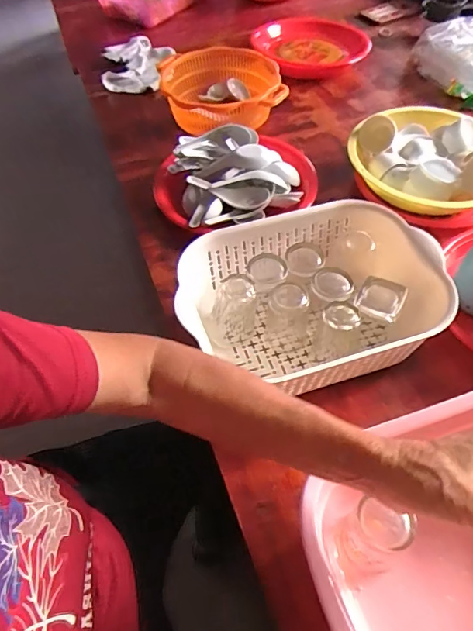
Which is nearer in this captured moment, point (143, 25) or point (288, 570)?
point (288, 570)

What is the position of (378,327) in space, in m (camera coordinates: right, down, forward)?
(0.179, 0.015, 0.574)

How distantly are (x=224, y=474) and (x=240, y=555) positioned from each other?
0.448 metres

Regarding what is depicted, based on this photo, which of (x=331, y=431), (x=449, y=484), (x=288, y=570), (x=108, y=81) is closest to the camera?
(x=449, y=484)

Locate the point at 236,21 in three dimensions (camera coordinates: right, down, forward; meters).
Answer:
(-0.001, -0.789, 1.218)

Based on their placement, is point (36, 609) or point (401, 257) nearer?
point (36, 609)

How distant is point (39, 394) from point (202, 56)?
2.856 ft

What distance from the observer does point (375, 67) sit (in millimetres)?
985

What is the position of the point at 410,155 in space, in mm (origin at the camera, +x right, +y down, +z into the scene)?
(274, -252, 716)

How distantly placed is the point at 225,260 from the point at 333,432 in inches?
12.93

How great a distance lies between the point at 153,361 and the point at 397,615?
1.024ft

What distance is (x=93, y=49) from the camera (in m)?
1.094

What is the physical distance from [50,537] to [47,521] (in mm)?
12

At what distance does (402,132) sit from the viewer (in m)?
0.758

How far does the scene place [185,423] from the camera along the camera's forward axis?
0.351m

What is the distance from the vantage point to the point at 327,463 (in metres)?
0.317

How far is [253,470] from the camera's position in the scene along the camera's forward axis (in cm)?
48.6

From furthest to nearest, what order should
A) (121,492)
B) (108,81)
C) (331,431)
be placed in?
(108,81)
(121,492)
(331,431)

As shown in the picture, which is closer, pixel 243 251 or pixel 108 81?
pixel 243 251

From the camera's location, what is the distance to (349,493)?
1.472 ft

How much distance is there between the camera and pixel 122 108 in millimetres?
1024

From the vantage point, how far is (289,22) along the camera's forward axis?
43.46 inches

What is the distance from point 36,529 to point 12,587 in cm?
3.4
